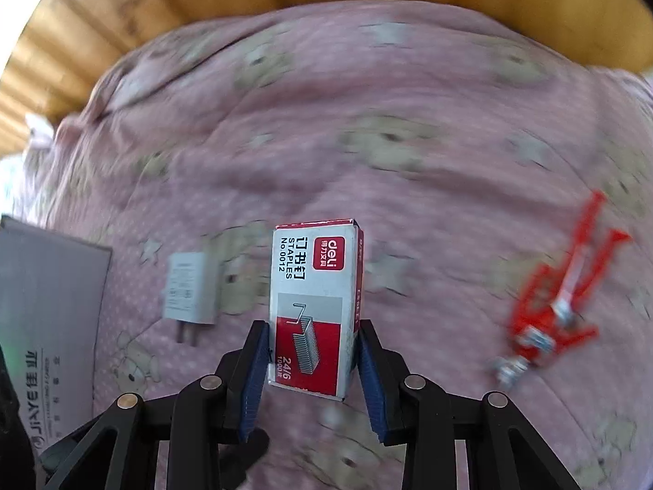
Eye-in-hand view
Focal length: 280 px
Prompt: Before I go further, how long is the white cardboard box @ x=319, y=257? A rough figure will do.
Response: ~3 inches

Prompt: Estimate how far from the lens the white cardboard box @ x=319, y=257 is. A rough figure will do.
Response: ~4 inches

